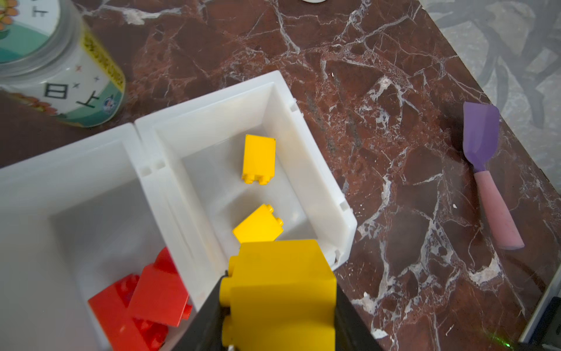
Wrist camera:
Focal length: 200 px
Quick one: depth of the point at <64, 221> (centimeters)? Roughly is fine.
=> 18 centimeters
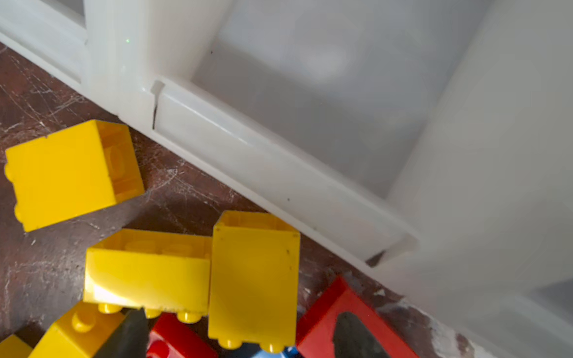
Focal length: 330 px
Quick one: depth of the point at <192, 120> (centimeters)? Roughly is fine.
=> 11 centimeters
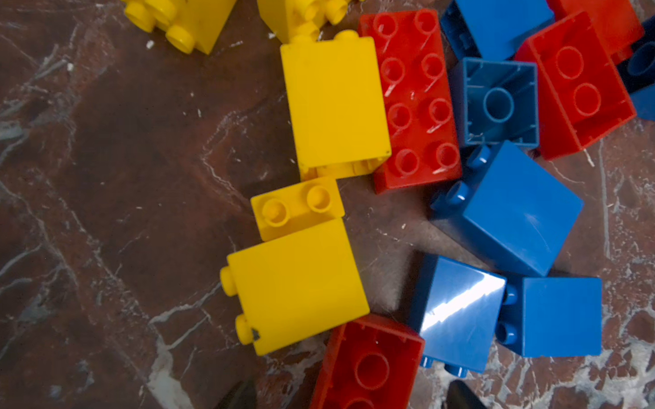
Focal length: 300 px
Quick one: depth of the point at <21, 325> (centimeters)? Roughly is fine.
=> 12 centimeters
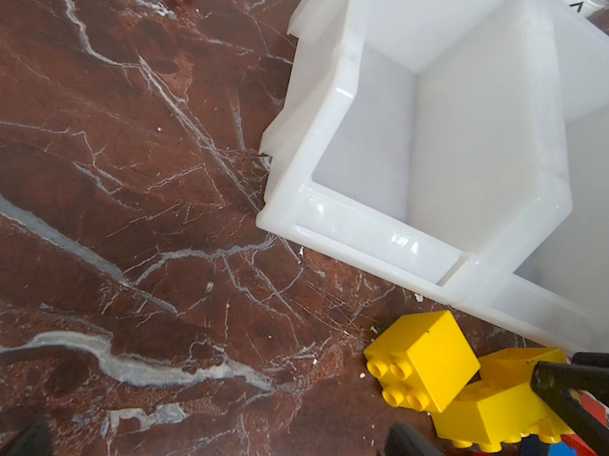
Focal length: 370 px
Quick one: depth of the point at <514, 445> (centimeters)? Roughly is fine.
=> 27 centimeters
